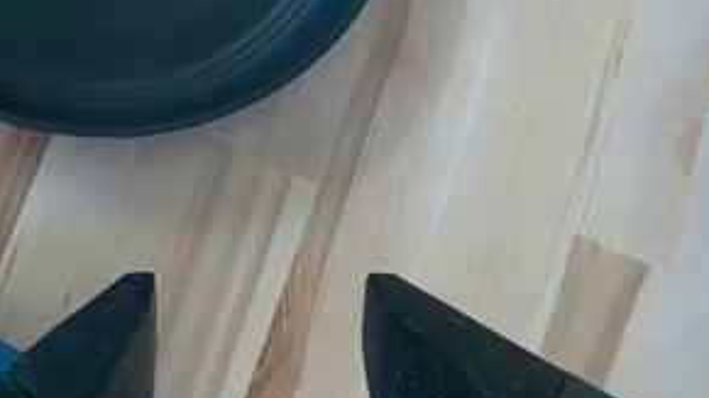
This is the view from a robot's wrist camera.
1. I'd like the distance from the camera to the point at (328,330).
26.7 centimeters.
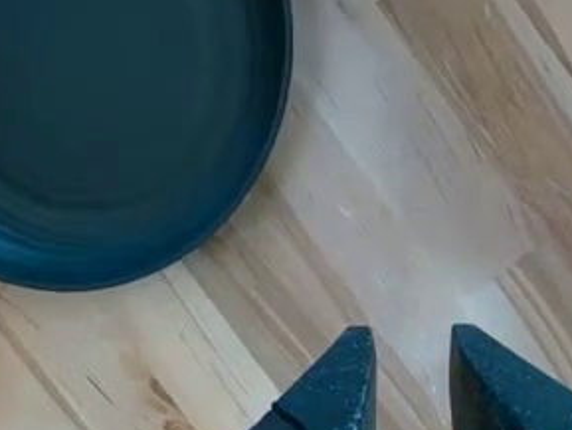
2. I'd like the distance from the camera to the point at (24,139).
29.5 centimeters.
